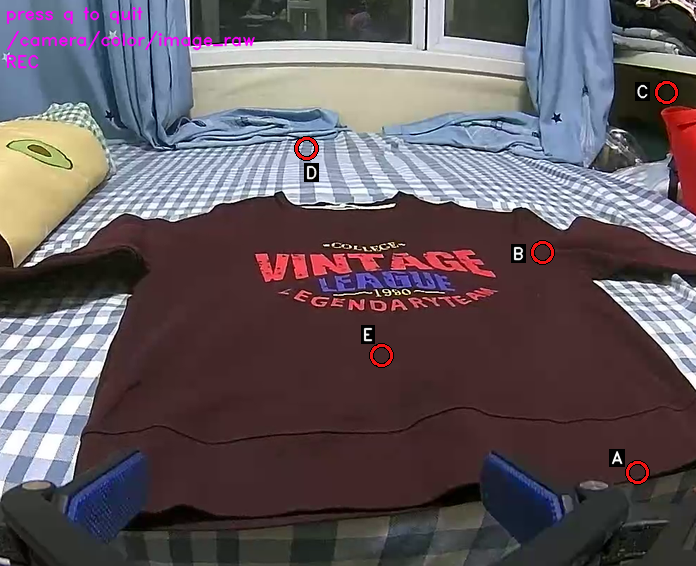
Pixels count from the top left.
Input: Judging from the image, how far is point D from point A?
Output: 1.216 m.
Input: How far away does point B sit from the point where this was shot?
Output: 0.666 m.
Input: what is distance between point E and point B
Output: 0.356 m.
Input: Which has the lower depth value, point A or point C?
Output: Point A.
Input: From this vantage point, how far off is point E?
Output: 0.417 m.
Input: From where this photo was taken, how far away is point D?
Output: 1.369 m.
